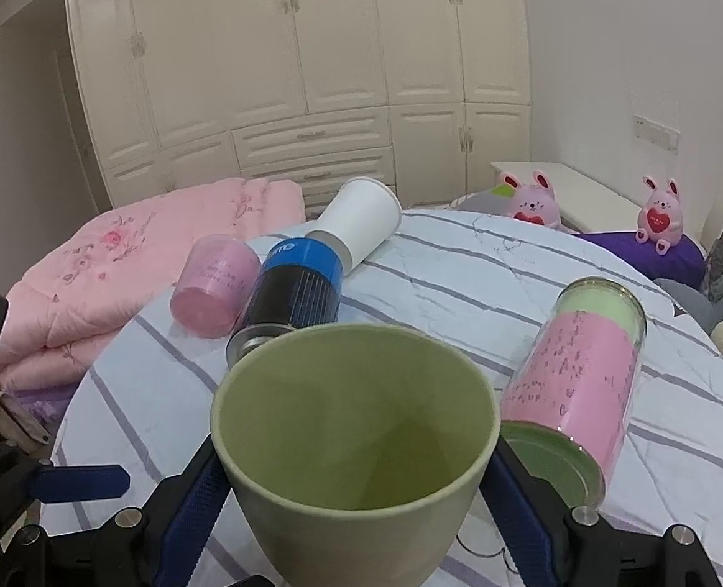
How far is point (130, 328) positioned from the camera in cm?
32.5

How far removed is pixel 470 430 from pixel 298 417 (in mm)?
58

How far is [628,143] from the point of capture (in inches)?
43.92

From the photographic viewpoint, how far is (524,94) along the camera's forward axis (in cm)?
174.0

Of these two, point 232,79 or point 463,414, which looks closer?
point 463,414

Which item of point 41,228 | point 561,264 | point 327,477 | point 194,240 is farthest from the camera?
point 41,228

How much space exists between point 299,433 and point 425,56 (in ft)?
6.481

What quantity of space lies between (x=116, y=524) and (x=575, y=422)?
0.493 ft

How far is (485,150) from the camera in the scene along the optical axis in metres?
1.912

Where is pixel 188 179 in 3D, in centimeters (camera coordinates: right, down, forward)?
(-90.6, -62.9, 182.9)

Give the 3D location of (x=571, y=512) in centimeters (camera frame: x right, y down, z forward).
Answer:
(4.9, 4.8, 6.7)

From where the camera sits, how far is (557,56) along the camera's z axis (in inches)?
54.44

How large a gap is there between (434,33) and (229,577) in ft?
6.778

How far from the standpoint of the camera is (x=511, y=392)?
0.155 m

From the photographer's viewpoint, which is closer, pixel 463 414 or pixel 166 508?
pixel 166 508

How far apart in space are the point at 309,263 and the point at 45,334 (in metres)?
0.855

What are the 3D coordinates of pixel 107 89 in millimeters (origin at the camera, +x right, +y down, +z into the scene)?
(-1297, -1120, 1470)

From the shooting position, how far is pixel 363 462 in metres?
0.138

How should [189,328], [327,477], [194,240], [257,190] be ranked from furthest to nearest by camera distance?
1. [257,190]
2. [194,240]
3. [189,328]
4. [327,477]

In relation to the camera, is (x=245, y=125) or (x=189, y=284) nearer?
(x=189, y=284)

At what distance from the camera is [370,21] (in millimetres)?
1512

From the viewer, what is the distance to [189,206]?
121.1 cm

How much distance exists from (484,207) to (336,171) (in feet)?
3.127
